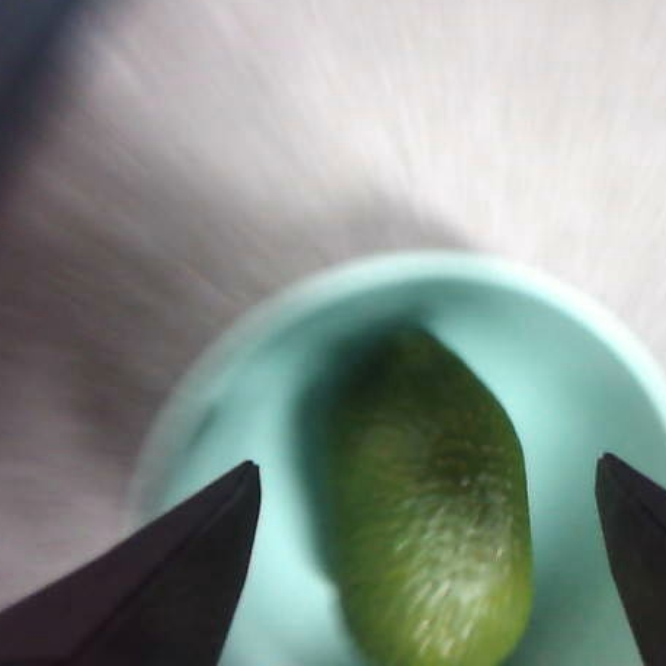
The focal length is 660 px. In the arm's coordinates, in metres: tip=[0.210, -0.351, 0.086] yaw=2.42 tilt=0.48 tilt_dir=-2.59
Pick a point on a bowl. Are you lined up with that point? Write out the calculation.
Bowl: pixel (583, 393)
Where the gripper would land: (424, 466)
Gap right in the picture ≈ 0.042 m
Gap up in the picture ≈ 0.014 m
Picture right, in the arm's axes = (cos(yaw), sin(yaw)) = (cos(2.42), sin(2.42)) = (-0.751, 0.661)
Picture up, in the arm's axes = (-sin(yaw), cos(yaw)) = (-0.661, -0.751)
Move = gap right × picture right + gap up × picture up = 0.042 × (-0.751, 0.661) + 0.014 × (-0.661, -0.751) = (-0.041, 0.017) m
New position = tip + move = (0.210, -0.351) + (-0.041, 0.017) = (0.169, -0.334) m
Distance to move = √((-0.041)² + 0.017²) = 0.044 m
Lined up (within 0.02 m)? 0.044 ≥ 0.02, so no
